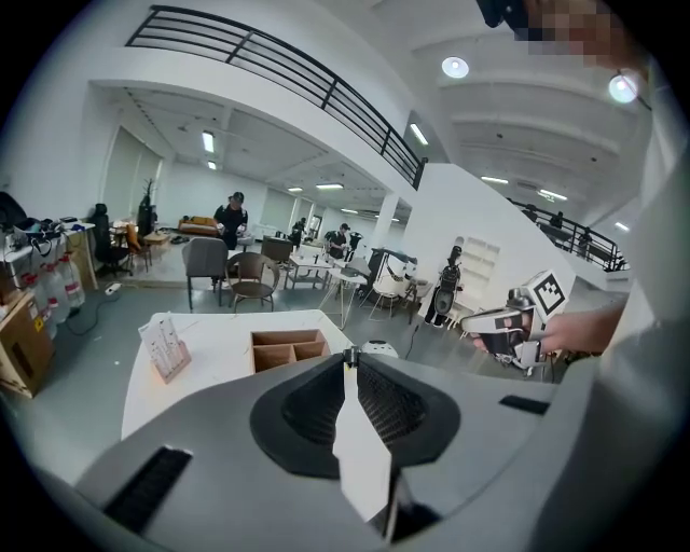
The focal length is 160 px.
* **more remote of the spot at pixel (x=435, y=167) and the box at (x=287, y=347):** the spot at pixel (x=435, y=167)
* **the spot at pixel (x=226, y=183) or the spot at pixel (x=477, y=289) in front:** the spot at pixel (x=477, y=289)
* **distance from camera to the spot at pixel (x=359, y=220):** 18 ft
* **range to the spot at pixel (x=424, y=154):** 15 ft
